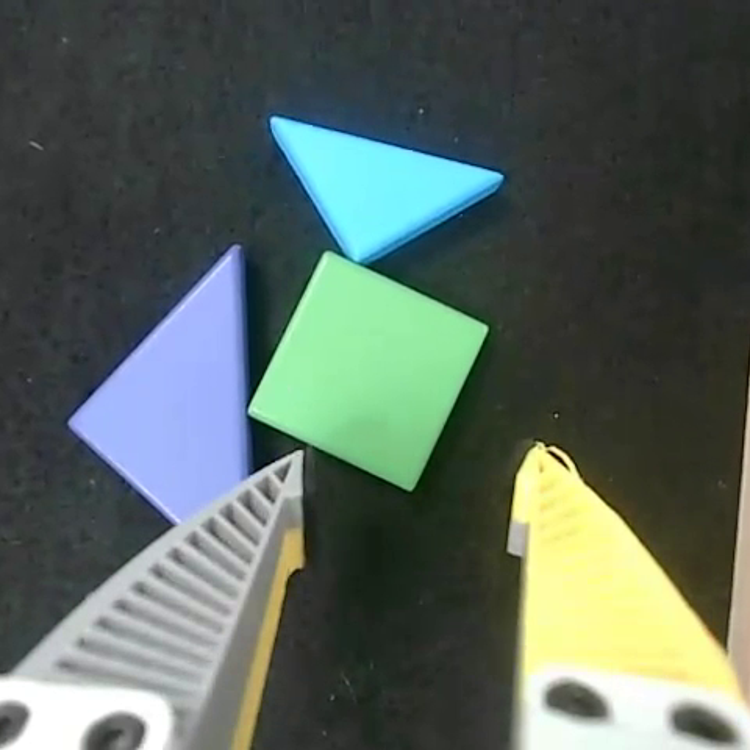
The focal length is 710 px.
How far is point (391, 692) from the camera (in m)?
0.137
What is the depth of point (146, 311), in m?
0.144
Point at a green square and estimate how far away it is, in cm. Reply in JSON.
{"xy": [371, 367], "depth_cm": 13.2}
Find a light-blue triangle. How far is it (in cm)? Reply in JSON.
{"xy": [386, 188], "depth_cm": 13.6}
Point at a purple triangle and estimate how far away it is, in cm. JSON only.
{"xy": [183, 407], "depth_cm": 13.2}
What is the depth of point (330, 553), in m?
0.139
